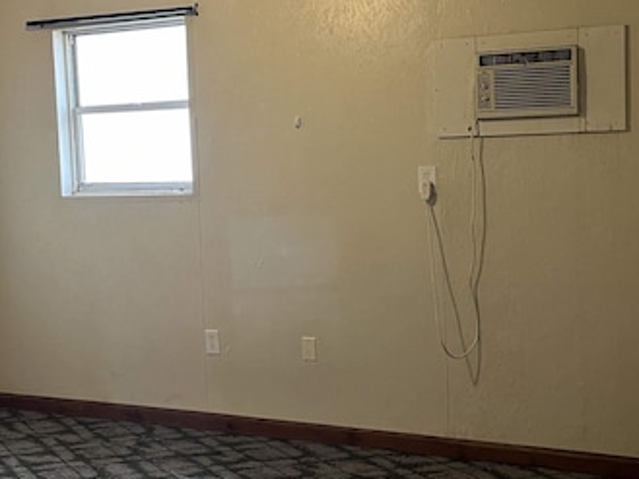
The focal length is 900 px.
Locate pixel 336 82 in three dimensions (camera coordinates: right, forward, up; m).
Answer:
(0.08, 4.12, 0.72)

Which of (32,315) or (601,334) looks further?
(32,315)

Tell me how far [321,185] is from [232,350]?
3.15 ft

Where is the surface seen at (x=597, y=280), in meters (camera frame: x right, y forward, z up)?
(1.12, 3.85, -0.16)

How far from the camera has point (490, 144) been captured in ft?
12.8

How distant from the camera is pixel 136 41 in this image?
14.9 ft

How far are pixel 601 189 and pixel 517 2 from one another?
838mm

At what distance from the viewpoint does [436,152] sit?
13.1 feet

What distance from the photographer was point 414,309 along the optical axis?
13.5ft

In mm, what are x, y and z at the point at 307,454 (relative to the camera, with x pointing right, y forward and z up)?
(-61, 4222, -992)

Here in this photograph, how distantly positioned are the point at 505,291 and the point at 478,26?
1.14 m

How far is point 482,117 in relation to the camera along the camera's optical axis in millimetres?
3901

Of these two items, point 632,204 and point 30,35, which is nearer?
point 632,204

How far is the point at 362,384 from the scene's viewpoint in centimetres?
428

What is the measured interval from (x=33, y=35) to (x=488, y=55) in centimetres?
238

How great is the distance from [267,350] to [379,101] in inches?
52.1

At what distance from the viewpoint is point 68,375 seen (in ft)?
15.8

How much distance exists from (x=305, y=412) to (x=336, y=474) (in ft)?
1.59

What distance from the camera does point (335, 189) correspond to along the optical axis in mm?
4187

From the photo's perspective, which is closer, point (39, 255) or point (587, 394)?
point (587, 394)

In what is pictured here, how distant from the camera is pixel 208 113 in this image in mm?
4359
